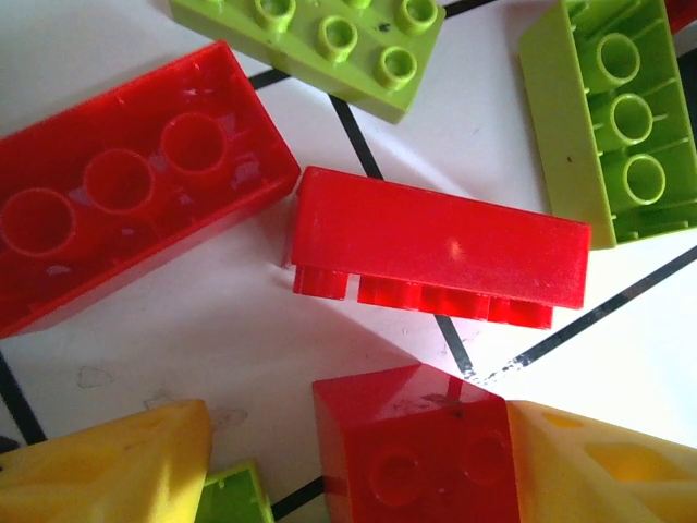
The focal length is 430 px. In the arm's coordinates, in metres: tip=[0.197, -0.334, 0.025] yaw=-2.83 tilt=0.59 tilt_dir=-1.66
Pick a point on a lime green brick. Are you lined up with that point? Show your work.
Lime green brick: at (362, 51)
Going straight down, the gripper lands at: (352, 420)
Gap right in the picture ≈ 0.003 m
Gap up in the picture ≈ 0.088 m
Picture right, in the arm's axes = (cos(yaw), sin(yaw)) = (cos(-2.83), sin(-2.83)) = (-0.952, -0.307)
Picture up, in the arm's axes = (-sin(yaw), cos(yaw)) = (0.307, -0.952)
Move = gap right × picture right + gap up × picture up = 0.003 × (-0.952, -0.307) + 0.088 × (0.307, -0.952) = (0.024, -0.085) m
New position = tip + move = (0.197, -0.334) + (0.024, -0.085) = (0.221, -0.419) m
Length of the move = √(0.024² + (-0.085)²) = 0.088 m
Lined up (within 0.02 m)? 0.088 ≥ 0.02, so no
